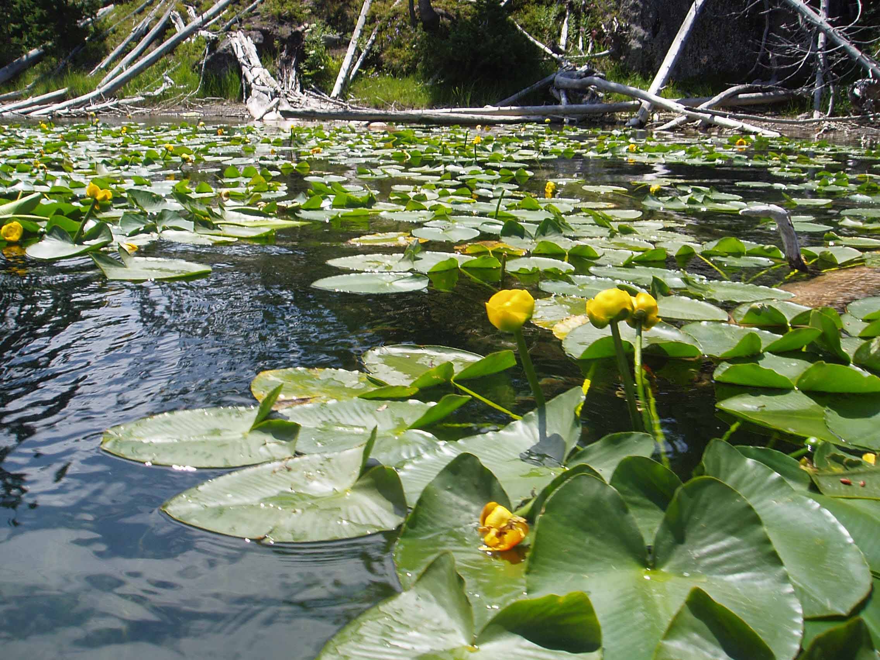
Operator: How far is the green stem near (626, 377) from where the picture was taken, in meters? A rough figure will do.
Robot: 1.06
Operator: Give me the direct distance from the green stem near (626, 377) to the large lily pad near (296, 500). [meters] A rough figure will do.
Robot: 0.42
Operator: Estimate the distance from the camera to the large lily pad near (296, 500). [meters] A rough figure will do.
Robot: 1.02
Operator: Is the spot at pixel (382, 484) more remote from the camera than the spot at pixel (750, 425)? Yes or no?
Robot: no
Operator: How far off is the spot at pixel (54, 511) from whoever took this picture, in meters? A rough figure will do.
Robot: 1.01
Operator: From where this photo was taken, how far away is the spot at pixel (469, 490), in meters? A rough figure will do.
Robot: 0.97
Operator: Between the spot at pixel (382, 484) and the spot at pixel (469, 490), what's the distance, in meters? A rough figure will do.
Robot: 0.11
